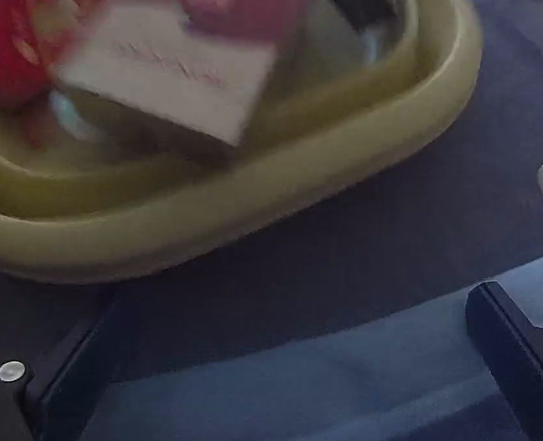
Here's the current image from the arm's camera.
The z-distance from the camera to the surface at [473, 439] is 0.090 metres.
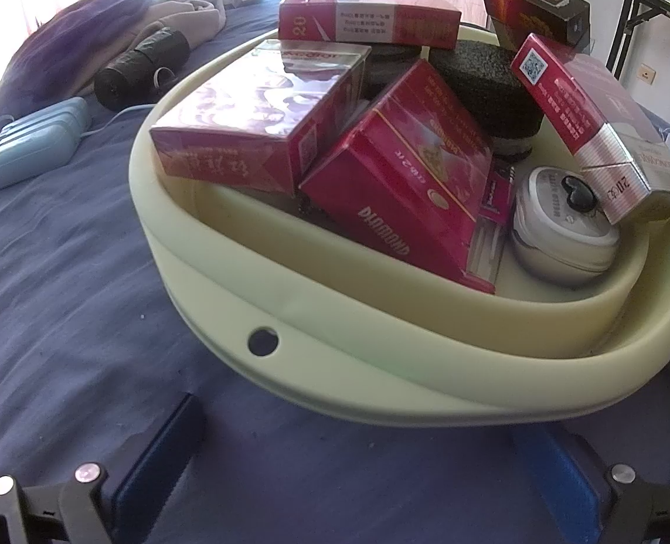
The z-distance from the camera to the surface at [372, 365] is 0.070 metres.
